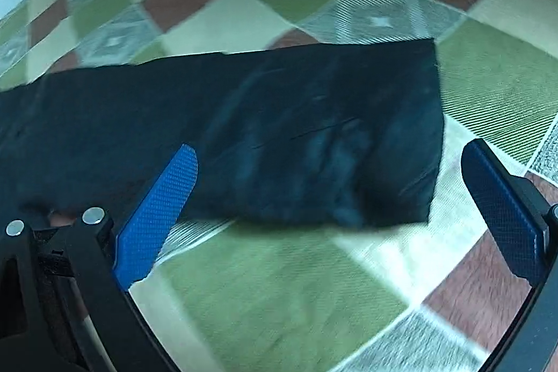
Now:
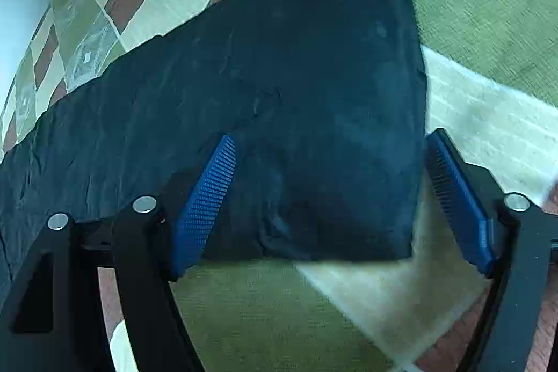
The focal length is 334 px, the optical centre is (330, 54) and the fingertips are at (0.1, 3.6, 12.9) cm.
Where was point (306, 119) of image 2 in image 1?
[377, 132]
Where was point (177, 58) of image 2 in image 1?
[258, 77]
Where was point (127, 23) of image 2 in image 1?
[171, 27]
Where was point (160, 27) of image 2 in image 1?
[216, 45]
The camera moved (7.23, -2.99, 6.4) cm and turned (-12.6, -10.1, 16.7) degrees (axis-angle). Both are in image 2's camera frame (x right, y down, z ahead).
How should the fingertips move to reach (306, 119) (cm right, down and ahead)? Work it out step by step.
In image 1: (377, 132)
Lens distortion: small
Without the rotation = (377, 132) rotated by (12.6, 10.1, -16.7) degrees = (447, 34)
Parallax in x = 447 - 306 = 141 px
Pixels from centre = 447 - 330 = 117 px
Depth = (focal length * move right - pixels from centre * move ahead) / parallax = (334 * 7.23 - 117 * 6.4) / 141 = (2414.82 - 748.8) / 141 = 1666.02 / 141 = 11.8 cm
Right of the camera = (x - centre x) * depth / focal length = (306 - 330) * 11.8 / 334 = -0.8 cm
Down from the camera = (y - centre y) * depth / focal length = (119 - 54) * 11.8 / 334 = 2.3 cm
Offset = (right, down, depth) - fingertips = (-0.8, 2.3, 11.8) - (0.1, 3.6, 12.9) = (-0.9, -1.3, -1.1) cm
Is that point where the fingertips would close? maybe
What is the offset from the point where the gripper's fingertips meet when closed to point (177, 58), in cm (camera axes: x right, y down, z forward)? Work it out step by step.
In image 1: (258, 77)
Lens distortion: too large to triangulate
Depth ~ 18.2 cm
Right of the camera ~ -9.0 cm
Down from the camera ~ 0.2 cm
Offset = (right, down, depth) - fingertips = (-9.0, 0.2, 18.2) - (0.1, 3.6, 12.9) = (-9.1, -3.4, 5.3) cm
Is that point where the fingertips would close? no
